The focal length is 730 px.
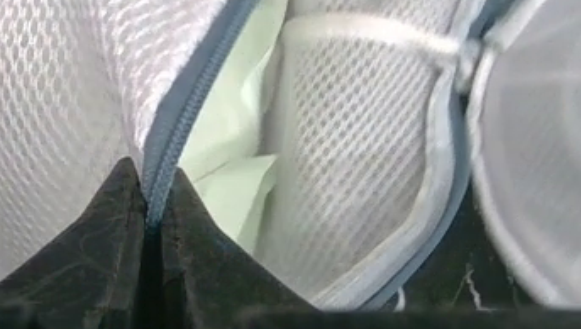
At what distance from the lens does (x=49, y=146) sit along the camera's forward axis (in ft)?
0.536

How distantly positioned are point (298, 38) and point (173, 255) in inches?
5.23

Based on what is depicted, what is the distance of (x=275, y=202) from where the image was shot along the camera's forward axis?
0.722 feet

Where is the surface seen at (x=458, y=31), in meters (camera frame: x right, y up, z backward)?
(0.048, 0.039, -0.220)

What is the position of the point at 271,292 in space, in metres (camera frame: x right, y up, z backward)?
(-0.002, -0.015, -0.086)

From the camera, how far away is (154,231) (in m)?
0.112

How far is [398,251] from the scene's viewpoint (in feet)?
0.713

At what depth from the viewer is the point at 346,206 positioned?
0.724 ft

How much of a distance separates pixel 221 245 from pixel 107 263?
0.054ft

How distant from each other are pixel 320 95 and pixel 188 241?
4.87 inches

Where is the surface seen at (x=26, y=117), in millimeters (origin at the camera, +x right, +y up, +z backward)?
(-62, 11, -165)

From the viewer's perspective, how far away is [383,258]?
0.215m

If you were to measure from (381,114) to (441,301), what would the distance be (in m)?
0.177

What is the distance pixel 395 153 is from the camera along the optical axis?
222 millimetres

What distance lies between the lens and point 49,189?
6.57 inches

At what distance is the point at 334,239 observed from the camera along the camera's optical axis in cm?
21.9

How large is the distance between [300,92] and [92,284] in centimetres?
14.2

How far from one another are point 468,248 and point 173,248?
0.963 ft
